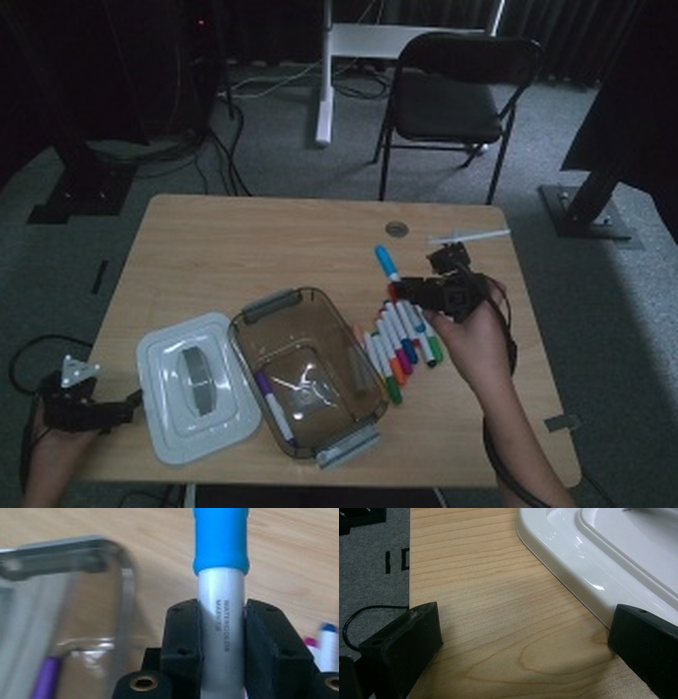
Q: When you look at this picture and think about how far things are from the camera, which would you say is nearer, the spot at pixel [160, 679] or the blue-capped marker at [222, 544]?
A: spot at pixel [160, 679]
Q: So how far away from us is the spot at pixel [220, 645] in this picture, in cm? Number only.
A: 9.2
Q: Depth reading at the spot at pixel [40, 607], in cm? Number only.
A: 40.8
